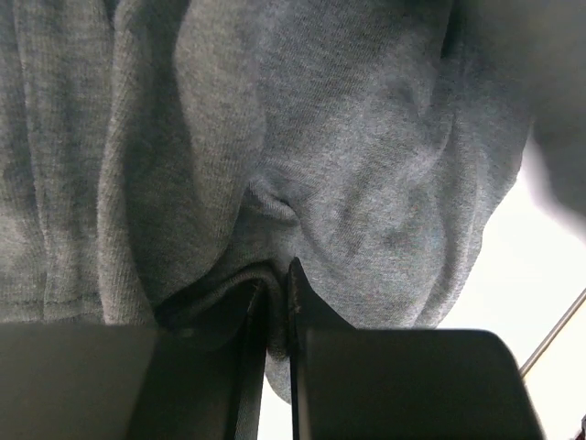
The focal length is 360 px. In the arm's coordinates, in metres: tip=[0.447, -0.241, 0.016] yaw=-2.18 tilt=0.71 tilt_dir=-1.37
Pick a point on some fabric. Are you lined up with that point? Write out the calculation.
Fabric: at (276, 312)
Going straight down, the gripper lands at: (278, 263)
Gap right in the image ~ -0.011 m
Gap up in the image ~ -0.008 m
Image right, in the arm's axes = (cos(yaw), sin(yaw)) = (cos(-2.18), sin(-2.18)) = (-0.572, -0.820)
Image up, in the arm's axes = (-sin(yaw), cos(yaw)) = (0.820, -0.572)
Move = gap right * image right + gap up * image up = -0.011 * (-0.572, -0.820) + (-0.008) * (0.820, -0.572) = (0.000, 0.014) m
Goal = tip + move = (0.447, -0.241) + (0.000, 0.014) = (0.447, -0.227) m
Distance to move = sqrt(0.000**2 + 0.014**2) = 0.014 m
Lined up (within 0.02 m)? 0.014 < 0.02, so yes
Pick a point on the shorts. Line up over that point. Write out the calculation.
Shorts: at (349, 165)
Going straight down, the gripper lands at: (278, 263)
Gap right in the image ~ 0.032 m
Gap up in the image ~ 0.038 m
Image right, in the arm's axes = (cos(yaw), sin(yaw)) = (cos(-2.18), sin(-2.18)) = (-0.572, -0.820)
Image up, in the arm's axes = (-sin(yaw), cos(yaw)) = (0.820, -0.572)
Move = gap right * image right + gap up * image up = 0.032 * (-0.572, -0.820) + 0.038 * (0.820, -0.572) = (0.013, -0.048) m
Goal = tip + move = (0.447, -0.241) + (0.013, -0.048) = (0.460, -0.289) m
Distance to move = sqrt(0.013**2 + (-0.048)**2) = 0.050 m
Lined up before the move (within 0.02 m)? 0.050 >= 0.02, so no
